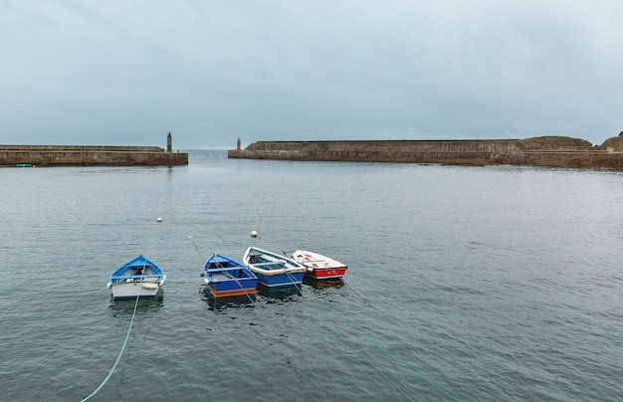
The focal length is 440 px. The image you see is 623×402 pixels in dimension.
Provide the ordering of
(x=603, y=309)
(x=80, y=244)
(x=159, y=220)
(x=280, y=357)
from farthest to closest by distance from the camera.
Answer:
(x=159, y=220) > (x=80, y=244) > (x=603, y=309) > (x=280, y=357)

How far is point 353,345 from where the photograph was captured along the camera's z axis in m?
14.5

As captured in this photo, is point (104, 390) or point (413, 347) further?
point (413, 347)

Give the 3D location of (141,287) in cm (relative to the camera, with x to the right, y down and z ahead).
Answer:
(-693, 351, 1811)

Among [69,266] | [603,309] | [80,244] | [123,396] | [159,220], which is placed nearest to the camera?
[123,396]

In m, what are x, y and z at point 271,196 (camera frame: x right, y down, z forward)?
(-4.94, -0.55, 54.34)

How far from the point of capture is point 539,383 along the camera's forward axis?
12.4 meters

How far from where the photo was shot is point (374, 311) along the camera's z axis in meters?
17.4

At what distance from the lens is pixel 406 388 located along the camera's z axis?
12.1m

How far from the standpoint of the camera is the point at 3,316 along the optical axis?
16156 millimetres

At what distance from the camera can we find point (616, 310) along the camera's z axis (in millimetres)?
17703

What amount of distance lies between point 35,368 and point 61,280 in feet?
28.9

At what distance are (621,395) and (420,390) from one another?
17.6ft

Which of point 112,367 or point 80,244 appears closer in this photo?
point 112,367

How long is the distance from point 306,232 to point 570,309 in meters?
18.3

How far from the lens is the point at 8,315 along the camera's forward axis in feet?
53.4

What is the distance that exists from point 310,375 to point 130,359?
5.42 metres

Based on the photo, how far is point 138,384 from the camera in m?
12.0

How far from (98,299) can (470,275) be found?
17272 mm

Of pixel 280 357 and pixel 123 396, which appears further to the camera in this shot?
pixel 280 357

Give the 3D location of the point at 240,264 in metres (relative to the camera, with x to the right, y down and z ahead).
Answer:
(-3.39, 3.01, 21.14)

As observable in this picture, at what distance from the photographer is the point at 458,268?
2356cm

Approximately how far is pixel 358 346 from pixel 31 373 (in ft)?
31.5
